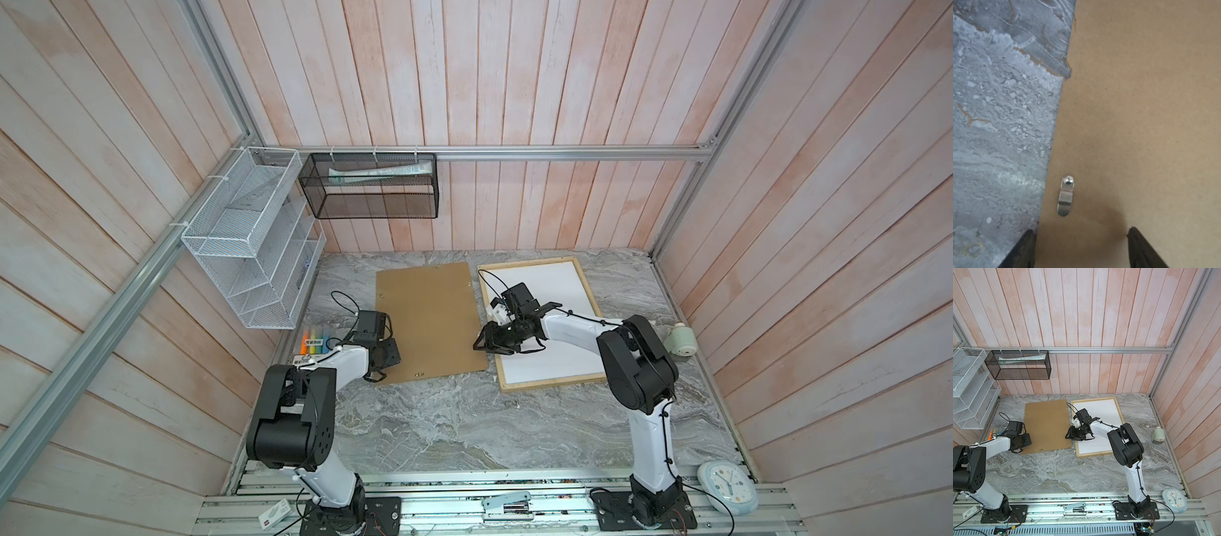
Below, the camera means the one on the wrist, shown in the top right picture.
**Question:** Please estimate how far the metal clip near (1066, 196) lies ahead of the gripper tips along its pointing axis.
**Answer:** 14 millimetres

